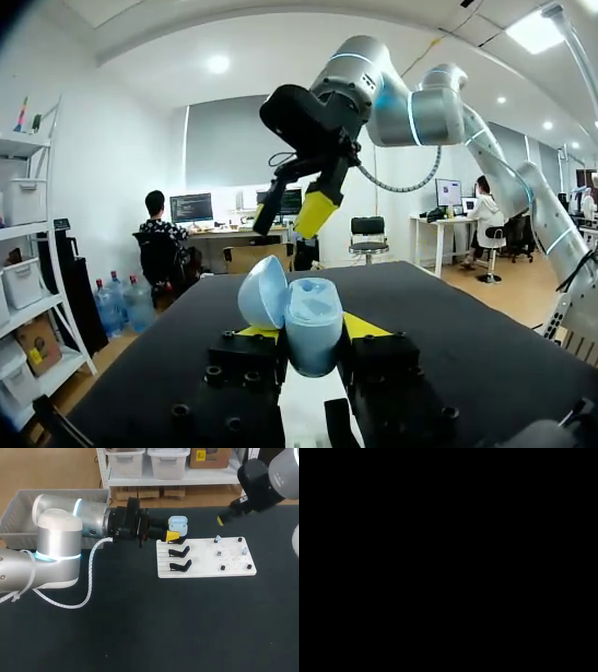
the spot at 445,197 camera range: 2.5 meters.
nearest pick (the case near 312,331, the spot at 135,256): The case near 312,331.
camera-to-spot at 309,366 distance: 0.1 meters.
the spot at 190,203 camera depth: 2.6 meters.
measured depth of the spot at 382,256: 2.9 meters.
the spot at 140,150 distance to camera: 2.2 meters.
